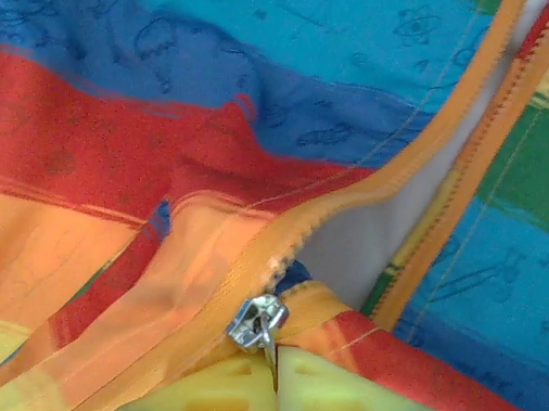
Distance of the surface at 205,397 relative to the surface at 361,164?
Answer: 13.2 cm
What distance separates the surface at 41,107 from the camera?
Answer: 19.8 cm
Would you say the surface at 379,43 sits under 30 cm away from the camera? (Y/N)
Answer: Y
